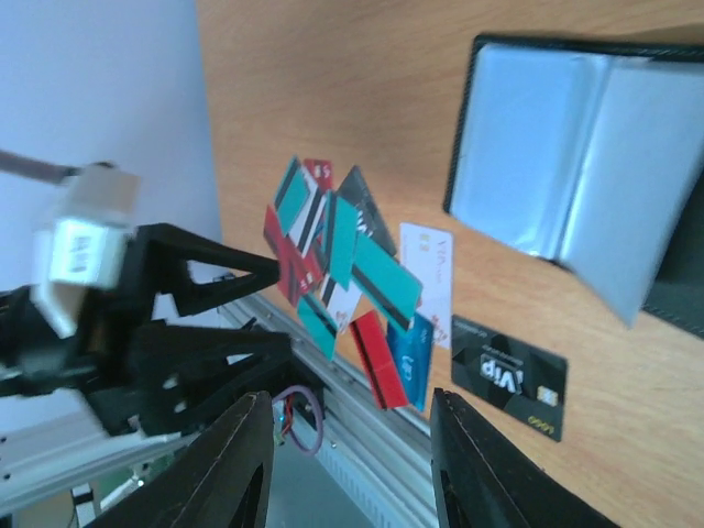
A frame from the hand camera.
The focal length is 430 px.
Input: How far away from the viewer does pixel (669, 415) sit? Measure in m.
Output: Roughly 0.19 m from the viewpoint.
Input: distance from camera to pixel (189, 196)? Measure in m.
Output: Its depth is about 0.76 m.
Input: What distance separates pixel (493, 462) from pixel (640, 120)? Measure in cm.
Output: I'd say 16 cm.
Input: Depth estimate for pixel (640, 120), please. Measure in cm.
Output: Maybe 17 cm.
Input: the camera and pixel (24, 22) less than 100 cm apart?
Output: Yes.
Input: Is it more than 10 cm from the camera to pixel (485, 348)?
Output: Yes.
